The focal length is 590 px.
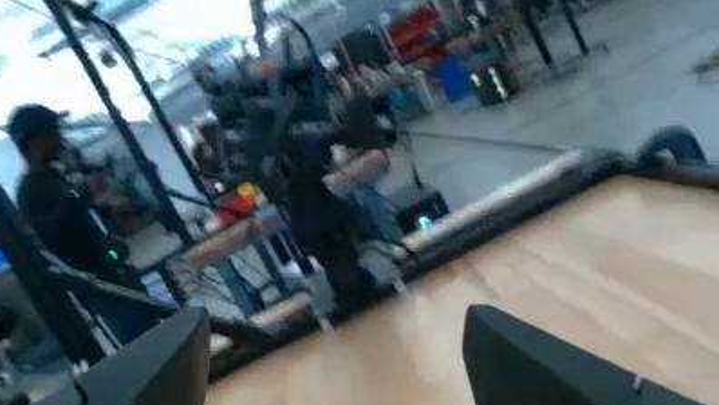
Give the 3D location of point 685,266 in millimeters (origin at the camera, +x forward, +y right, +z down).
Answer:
(517, 267, 54)

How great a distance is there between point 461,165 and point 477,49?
164.7 cm

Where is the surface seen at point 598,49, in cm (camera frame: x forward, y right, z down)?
(596.4, 224.4, -144.3)

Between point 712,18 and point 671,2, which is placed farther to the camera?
point 671,2

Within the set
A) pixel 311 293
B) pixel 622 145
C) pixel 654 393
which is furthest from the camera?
pixel 622 145

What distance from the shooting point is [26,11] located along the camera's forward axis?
432.6 cm

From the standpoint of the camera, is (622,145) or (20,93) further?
(20,93)

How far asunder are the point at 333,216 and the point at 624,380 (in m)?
0.663

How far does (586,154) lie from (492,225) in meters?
0.174

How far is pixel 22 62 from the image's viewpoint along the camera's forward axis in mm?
4499

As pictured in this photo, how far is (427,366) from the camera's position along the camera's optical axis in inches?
21.76

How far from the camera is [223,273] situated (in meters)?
2.070

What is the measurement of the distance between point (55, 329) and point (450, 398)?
530 millimetres

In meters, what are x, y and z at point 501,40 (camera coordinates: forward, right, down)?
(5.875, 1.321, -1.533)

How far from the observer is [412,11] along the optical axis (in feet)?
18.691

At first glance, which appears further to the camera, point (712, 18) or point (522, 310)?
point (712, 18)

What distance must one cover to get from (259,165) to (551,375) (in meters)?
0.538

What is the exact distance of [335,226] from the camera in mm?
742

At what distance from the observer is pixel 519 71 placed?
595.7cm

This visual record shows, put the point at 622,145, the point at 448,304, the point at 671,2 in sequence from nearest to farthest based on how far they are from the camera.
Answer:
the point at 448,304
the point at 622,145
the point at 671,2

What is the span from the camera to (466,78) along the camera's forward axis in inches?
231.24

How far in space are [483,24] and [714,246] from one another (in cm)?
563.4

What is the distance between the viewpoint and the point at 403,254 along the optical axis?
823 mm
